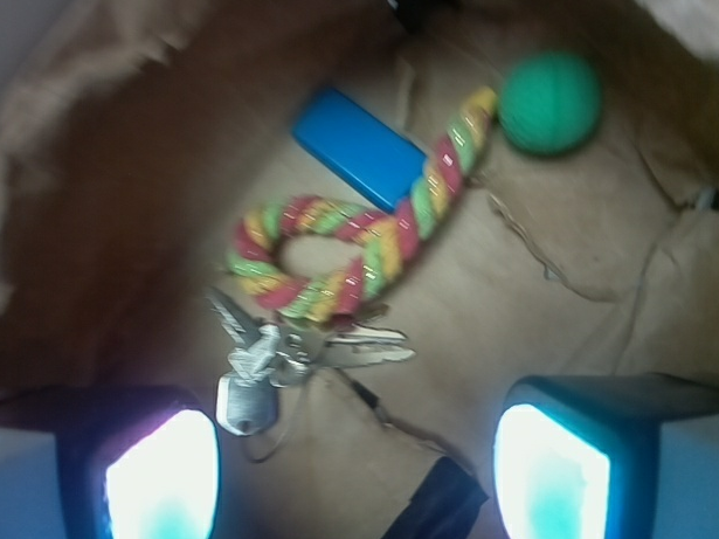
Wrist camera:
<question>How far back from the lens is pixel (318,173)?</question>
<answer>approximately 18.9 cm</answer>
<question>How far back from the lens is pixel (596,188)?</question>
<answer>approximately 17.3 cm</answer>
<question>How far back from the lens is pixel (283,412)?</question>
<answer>approximately 17.1 cm</answer>
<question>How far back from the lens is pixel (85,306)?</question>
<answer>approximately 15.4 cm</answer>
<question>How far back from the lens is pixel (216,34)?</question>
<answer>approximately 13.2 cm</answer>
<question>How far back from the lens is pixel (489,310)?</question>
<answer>approximately 17.4 cm</answer>
